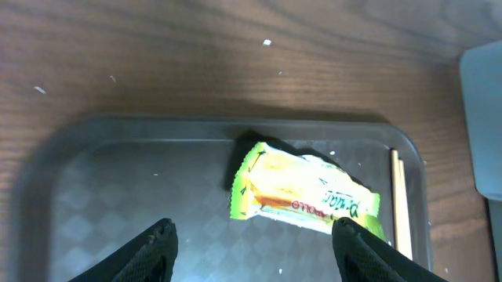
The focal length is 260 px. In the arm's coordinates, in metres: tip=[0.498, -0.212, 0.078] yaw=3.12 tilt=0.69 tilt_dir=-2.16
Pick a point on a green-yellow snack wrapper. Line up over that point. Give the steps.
Green-yellow snack wrapper: at (293, 189)
Spot straight below the gripper: (201, 204)
Offset right in the image ~ 0.060 m
Offset up in the image ~ 0.010 m
Image right, in the arm's axes = (cos(yaw), sin(yaw)) = (cos(3.12), sin(3.12)) = (-1.000, 0.022)
Image up, in the arm's axes = (-sin(yaw), cos(yaw)) = (-0.022, -1.000)
Move = offset right * image right + offset up * image up = 0.060 * (-1.000, 0.022) + 0.010 * (-0.022, -1.000) = (-0.060, -0.009) m
Target = tip + move = (0.498, -0.212) + (-0.060, -0.009) = (0.438, -0.221) m
Length of the move = sqrt((-0.060)**2 + (-0.009)**2) = 0.061 m
Lined up before the move (within 0.02 m)? 0.061 >= 0.02, so no
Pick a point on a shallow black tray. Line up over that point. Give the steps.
Shallow black tray: at (126, 171)
Spot straight below the gripper: (201, 204)
Offset right in the image ~ -0.046 m
Offset up in the image ~ 0.021 m
Image right, in the arm's axes = (cos(yaw), sin(yaw)) = (cos(3.12), sin(3.12)) = (-1.000, 0.022)
Image up, in the arm's axes = (-sin(yaw), cos(yaw)) = (-0.022, -1.000)
Move = offset right * image right + offset up * image up = -0.046 * (-1.000, 0.022) + 0.021 * (-0.022, -1.000) = (0.046, -0.022) m
Target = tip + move = (0.498, -0.212) + (0.046, -0.022) = (0.544, -0.234) m
Length of the move = sqrt(0.046**2 + (-0.022)**2) = 0.051 m
Lined up before the move (within 0.02 m)? 0.051 >= 0.02, so no
